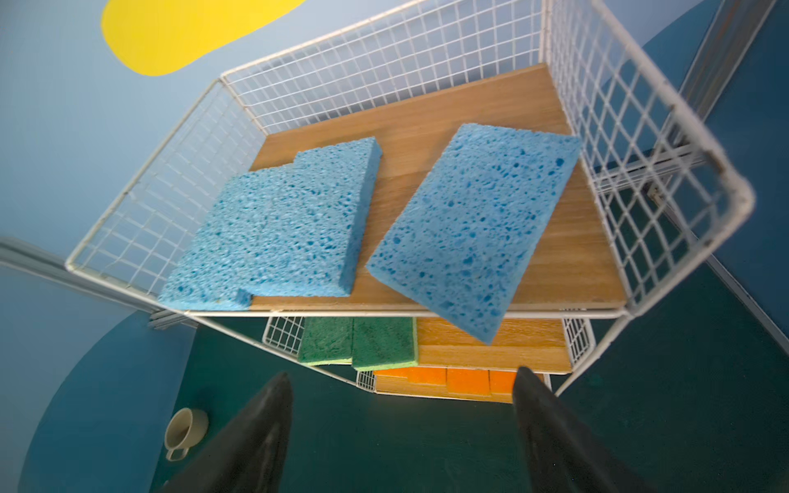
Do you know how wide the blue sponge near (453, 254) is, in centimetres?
About 7.4 centimeters across.

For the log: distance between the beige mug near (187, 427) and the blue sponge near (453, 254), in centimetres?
Close to 77.9 centimeters.

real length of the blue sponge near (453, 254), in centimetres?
That's around 11.6 centimeters.

